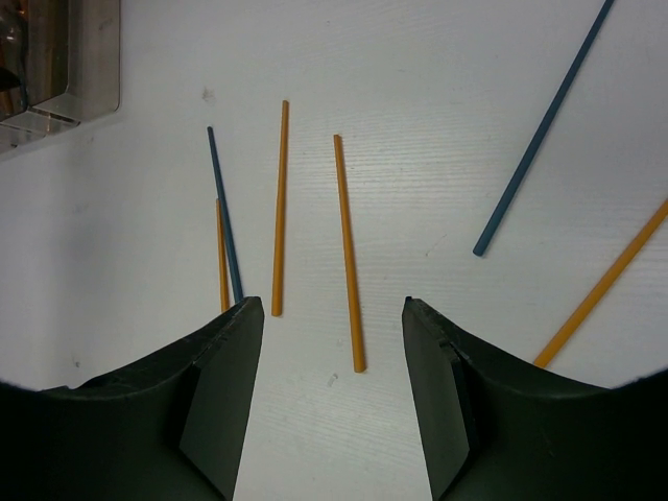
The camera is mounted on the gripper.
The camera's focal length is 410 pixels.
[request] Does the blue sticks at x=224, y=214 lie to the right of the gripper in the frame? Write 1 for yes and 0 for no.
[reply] 0
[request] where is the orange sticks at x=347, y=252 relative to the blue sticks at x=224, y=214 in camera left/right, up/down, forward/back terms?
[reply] 11.1 cm right, 3.5 cm down and 6.4 cm back
